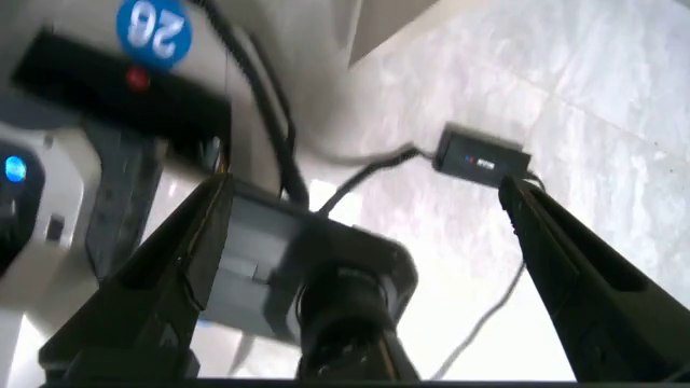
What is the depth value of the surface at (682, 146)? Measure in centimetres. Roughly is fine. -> 87 centimetres.
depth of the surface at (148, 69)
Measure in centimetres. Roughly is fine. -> 49 centimetres.
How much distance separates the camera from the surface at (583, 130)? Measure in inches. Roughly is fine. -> 33 inches.
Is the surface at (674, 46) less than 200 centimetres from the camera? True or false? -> True.
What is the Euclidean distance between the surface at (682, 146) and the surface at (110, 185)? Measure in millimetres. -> 1198 millimetres.
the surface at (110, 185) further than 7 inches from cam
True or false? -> True.
